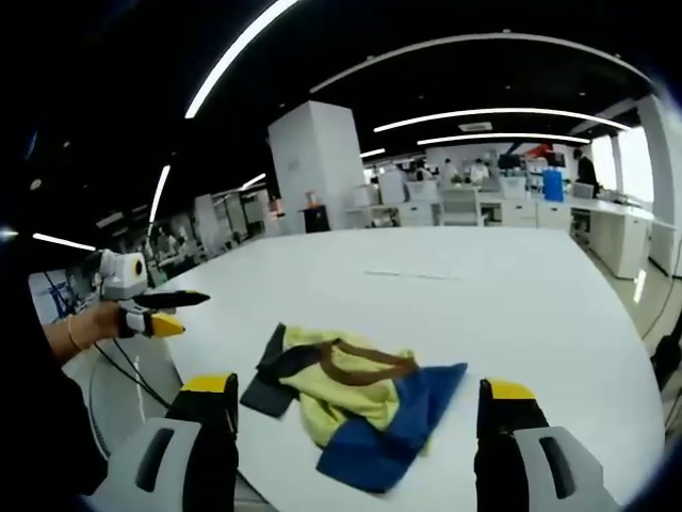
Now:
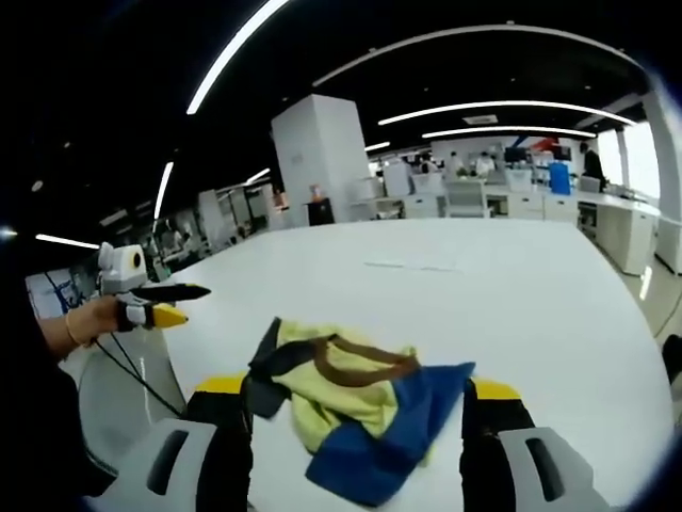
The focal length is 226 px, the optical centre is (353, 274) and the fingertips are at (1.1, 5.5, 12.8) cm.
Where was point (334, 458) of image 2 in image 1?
[342, 451]
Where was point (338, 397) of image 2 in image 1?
[344, 395]
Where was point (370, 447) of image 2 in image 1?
[375, 440]
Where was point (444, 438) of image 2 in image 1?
[442, 430]
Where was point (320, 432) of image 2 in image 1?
[328, 428]
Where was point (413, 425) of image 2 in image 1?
[414, 418]
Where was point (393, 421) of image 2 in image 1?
[396, 416]
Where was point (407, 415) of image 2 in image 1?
[408, 410]
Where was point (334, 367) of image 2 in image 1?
[339, 368]
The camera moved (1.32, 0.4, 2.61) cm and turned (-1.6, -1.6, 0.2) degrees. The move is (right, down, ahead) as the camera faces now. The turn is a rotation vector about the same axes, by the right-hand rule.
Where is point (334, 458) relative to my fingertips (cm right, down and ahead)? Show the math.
Same point in image 1: (342, 451)
Lens distortion: too large to triangulate
Estimated depth ≈ 16.4 cm
Right of the camera ≈ -1.9 cm
Down from the camera ≈ 17.6 cm
From the fingertips = (right, down, depth) - fingertips = (-1.9, 17.6, 16.4) - (1.1, 5.5, 12.8) = (-3.0, 12.1, 3.6) cm
Between the fingers? no
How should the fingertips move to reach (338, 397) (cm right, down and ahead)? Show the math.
Same point in image 1: (344, 395)
Lens distortion: significant, but it mostly cancels in the depth
Without the rotation = (344, 395) rotated by (1.6, 1.6, -0.2) degrees = (351, 387)
Shift in x = 351 - 338 = 13 px
Pixels from centre = 351 - 353 = -2 px
Depth = (focal length · move right - pixels from centre · move ahead) / shift = (226 · 1.32 - (-2) · 2.61) / 13 = (298.32 - (-5.22)) / 13 = 303.54 / 13 = 23.3 cm
Right of the camera ≈ -1.8 cm
Down from the camera ≈ 14.1 cm
From the fingertips = (right, down, depth) - fingertips = (-1.8, 14.1, 23.3) - (1.1, 5.5, 12.8) = (-2.9, 8.6, 10.5) cm
Between the fingers? no
